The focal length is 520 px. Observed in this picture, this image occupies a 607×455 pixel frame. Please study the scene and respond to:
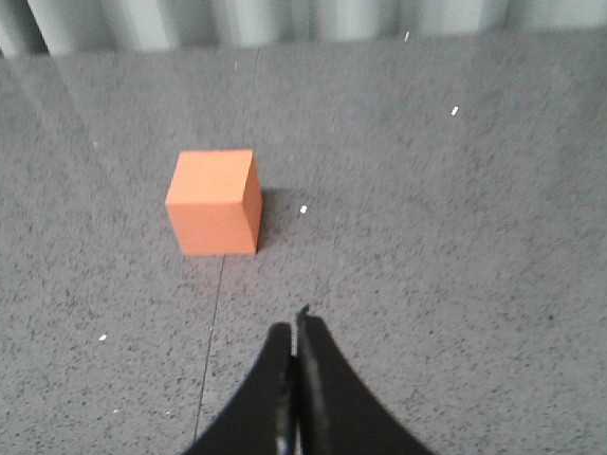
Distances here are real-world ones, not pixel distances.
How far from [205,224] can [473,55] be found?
39.5 cm

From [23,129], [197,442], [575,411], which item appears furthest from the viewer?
[23,129]

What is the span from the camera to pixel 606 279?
38.9cm

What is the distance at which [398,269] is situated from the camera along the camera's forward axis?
40.4 cm

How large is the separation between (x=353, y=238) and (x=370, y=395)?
0.35m

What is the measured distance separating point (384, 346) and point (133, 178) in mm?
286

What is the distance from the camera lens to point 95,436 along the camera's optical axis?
329 millimetres

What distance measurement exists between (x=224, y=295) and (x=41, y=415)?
0.467 ft

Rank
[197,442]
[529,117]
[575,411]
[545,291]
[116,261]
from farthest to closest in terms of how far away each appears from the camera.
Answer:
[529,117] > [116,261] > [545,291] > [575,411] > [197,442]

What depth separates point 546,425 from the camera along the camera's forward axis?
1.054ft

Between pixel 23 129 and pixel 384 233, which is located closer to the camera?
pixel 384 233

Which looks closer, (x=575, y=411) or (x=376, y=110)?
(x=575, y=411)

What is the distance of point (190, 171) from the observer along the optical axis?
0.40 m

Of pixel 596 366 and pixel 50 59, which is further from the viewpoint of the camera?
pixel 50 59

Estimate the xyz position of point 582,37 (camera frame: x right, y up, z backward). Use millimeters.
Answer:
(325, 222, -619)

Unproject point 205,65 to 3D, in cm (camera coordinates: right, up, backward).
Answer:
(-11.9, 19.8, -62.8)

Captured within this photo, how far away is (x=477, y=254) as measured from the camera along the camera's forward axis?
1.345 feet

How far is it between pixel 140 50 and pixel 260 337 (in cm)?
46.3

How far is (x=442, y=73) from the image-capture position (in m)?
0.58

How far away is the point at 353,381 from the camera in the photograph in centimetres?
8.7

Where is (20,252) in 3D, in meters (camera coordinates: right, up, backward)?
(-0.239, -0.021, -0.437)

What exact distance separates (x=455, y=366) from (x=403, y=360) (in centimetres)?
3.3

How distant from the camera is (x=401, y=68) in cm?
59.6
